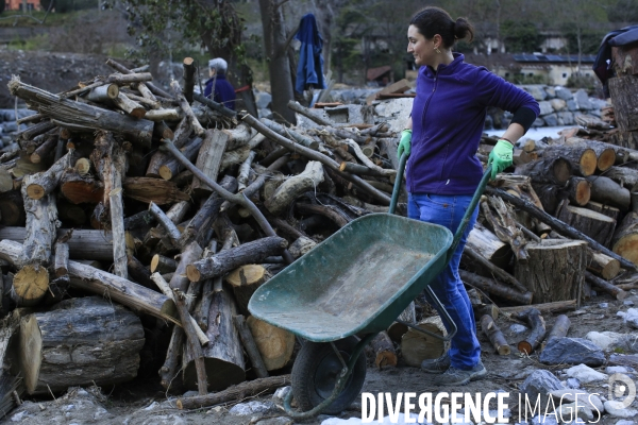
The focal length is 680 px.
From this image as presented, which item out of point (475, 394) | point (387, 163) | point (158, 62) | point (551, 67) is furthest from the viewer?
point (551, 67)

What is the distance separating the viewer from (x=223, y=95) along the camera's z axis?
25.6 feet

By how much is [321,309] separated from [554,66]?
3057 cm

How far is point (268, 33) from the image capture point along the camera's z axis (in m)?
12.0

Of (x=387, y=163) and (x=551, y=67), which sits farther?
(x=551, y=67)

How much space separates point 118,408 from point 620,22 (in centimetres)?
3418

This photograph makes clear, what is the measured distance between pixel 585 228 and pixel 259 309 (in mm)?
4222

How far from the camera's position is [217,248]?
509cm

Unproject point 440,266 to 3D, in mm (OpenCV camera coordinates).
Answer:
(601, 265, 3338)

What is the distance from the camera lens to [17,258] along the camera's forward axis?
464cm

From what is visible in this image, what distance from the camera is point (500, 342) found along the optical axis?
14.8ft

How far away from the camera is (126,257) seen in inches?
189

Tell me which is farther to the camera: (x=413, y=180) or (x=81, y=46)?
(x=81, y=46)

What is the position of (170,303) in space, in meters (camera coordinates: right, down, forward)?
(-0.95, 0.58, 4.35)

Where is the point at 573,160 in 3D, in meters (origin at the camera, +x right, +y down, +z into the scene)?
(2.60, -0.53, 6.89)

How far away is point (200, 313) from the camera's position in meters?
4.40

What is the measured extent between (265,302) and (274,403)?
606 millimetres

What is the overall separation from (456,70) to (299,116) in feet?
16.9

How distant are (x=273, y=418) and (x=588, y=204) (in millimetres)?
4677

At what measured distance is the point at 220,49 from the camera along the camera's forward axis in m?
11.6

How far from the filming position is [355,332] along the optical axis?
3066 millimetres

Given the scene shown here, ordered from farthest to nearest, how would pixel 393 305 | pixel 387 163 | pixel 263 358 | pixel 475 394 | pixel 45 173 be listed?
pixel 387 163, pixel 45 173, pixel 263 358, pixel 475 394, pixel 393 305

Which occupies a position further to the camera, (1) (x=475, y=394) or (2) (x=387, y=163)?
(2) (x=387, y=163)
